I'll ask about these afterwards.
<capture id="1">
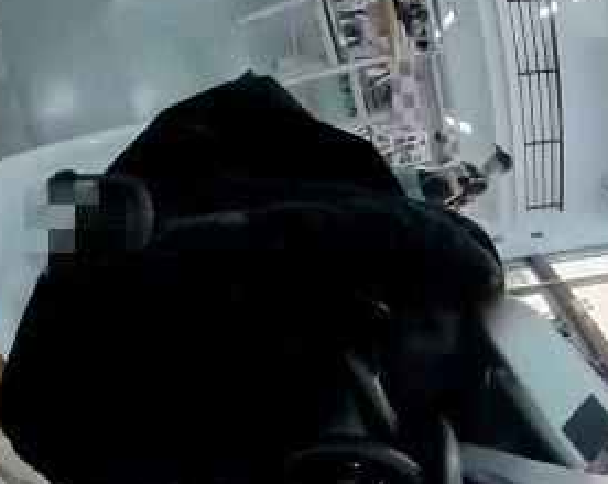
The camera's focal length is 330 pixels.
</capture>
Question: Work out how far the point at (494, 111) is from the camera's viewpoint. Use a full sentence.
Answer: The range from the camera to the point at (494, 111) is 4.93 metres.

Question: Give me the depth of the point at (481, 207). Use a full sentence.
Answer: Measured from the camera, the point at (481, 207) is 5.65 metres away.

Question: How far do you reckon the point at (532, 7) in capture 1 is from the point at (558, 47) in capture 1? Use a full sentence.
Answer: The actual distance between the point at (532, 7) in capture 1 and the point at (558, 47) in capture 1 is close to 0.80 metres.

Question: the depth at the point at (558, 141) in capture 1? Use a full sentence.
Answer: The point at (558, 141) in capture 1 lies at roughly 4.83 metres from the camera.

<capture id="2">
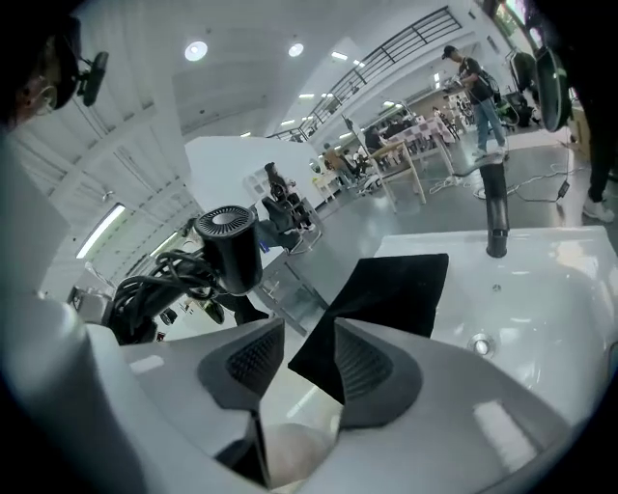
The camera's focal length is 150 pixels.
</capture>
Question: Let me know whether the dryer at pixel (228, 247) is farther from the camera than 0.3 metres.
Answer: no

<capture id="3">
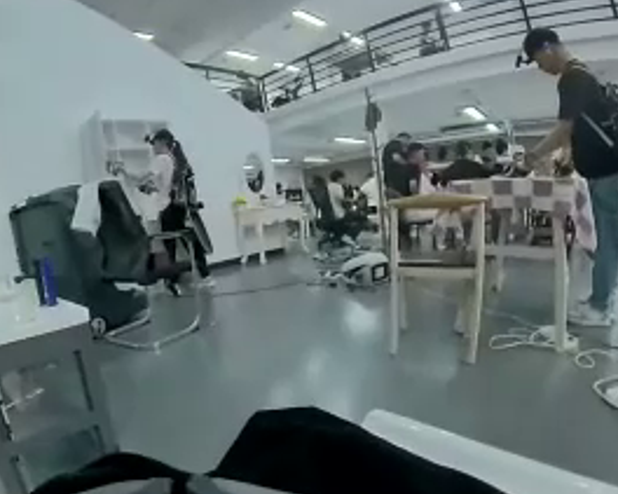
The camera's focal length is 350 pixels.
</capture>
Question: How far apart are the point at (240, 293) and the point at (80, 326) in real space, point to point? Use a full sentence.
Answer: The distance separating the point at (240, 293) and the point at (80, 326) is roughly 2.24 metres.

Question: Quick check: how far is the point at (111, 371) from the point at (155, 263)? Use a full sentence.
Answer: The actual distance between the point at (111, 371) and the point at (155, 263) is close to 0.66 metres.

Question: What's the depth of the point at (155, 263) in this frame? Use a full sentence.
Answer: The distance from the camera to the point at (155, 263) is 1.84 metres.

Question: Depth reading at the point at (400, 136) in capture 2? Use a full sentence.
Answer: The camera is separated from the point at (400, 136) in capture 2 by 1.17 metres.

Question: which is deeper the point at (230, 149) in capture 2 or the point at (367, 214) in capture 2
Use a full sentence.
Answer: Of the point at (230, 149) in capture 2 and the point at (367, 214) in capture 2, the more remote from the camera is the point at (230, 149) in capture 2.

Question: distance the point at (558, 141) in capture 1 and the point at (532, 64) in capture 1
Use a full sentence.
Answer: Going straight from the point at (558, 141) in capture 1 to the point at (532, 64) in capture 1 covers 1.42 metres.

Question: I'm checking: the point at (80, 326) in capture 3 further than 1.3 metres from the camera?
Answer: no

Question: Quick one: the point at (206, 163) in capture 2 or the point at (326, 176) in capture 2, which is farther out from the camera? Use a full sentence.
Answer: Comparing the point at (326, 176) in capture 2 with the point at (206, 163) in capture 2, the object at greater depth is the point at (326, 176) in capture 2.

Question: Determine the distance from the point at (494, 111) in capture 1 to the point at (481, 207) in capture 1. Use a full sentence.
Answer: Going straight from the point at (494, 111) in capture 1 to the point at (481, 207) in capture 1 covers 1.76 metres.

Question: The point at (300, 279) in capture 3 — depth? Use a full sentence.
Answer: The range from the camera to the point at (300, 279) in capture 3 is 3.49 metres.

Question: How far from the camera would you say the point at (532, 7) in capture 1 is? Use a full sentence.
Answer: The distance between the lens and the point at (532, 7) in capture 1 is 4.24 metres.

